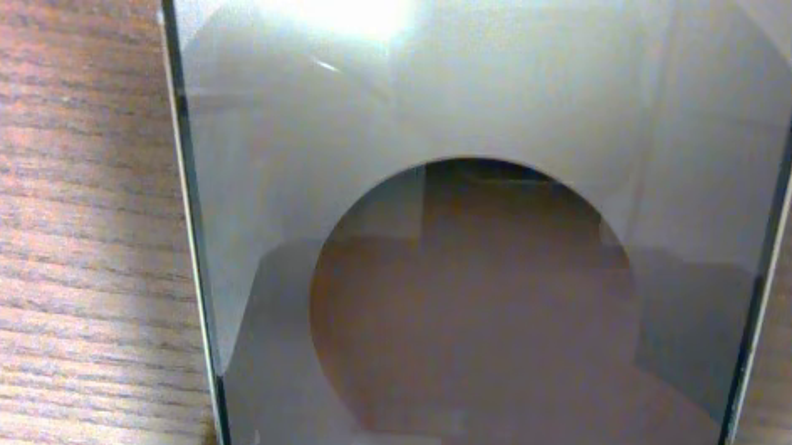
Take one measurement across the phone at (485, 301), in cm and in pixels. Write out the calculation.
Physical span ≈ 7.9 cm
Edge pixels: (200, 301), (764, 301)
Span in pixels = 764 - 200 = 564 px
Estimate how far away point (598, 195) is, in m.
0.070
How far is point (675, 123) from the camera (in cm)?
6.7
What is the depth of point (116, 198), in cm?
8.0
